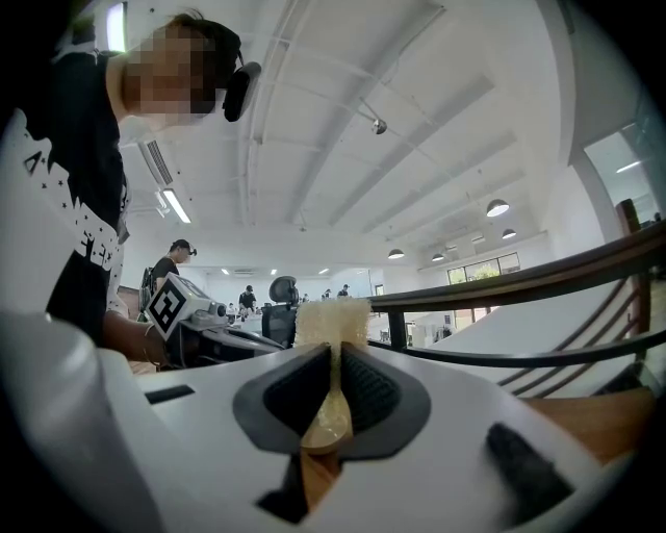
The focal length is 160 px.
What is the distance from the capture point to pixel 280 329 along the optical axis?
1000 mm

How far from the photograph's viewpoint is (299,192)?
3.655m

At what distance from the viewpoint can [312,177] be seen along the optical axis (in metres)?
3.119

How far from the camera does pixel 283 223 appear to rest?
479.9 centimetres

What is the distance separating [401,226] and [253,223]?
5149 mm

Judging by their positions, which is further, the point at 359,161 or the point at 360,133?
the point at 359,161

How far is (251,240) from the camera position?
441.6cm

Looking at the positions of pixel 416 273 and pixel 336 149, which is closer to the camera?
pixel 336 149

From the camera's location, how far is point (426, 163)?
9.821ft

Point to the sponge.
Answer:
(333, 318)

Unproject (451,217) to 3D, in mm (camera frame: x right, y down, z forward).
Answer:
(4070, -1770, 4725)

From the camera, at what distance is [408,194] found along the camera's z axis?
4.116m

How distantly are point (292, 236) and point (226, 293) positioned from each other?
9.444 feet

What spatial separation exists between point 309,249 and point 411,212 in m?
3.625

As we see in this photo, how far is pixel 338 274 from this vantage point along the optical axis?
5.743m

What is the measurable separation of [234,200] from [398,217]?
192.23 inches

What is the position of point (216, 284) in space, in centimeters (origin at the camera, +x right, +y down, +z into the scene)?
(-388.2, 58.4, 435.1)

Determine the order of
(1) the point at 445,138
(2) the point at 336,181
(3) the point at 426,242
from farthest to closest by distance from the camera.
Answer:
(3) the point at 426,242, (2) the point at 336,181, (1) the point at 445,138
